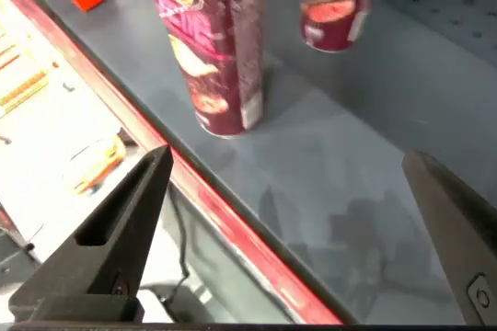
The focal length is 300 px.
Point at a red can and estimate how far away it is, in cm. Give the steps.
Position in the image: (334, 17)
Endpoints: (301, 26), (362, 26)
Apparent span = 362 - 301 = 61 px
Actual span: about 6.7 cm
Depth = focal length * actual span / apparent span = 300 * 6.7 / 61 = 33.0 cm
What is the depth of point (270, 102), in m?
0.32
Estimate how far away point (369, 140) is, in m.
0.30
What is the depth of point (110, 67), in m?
0.34
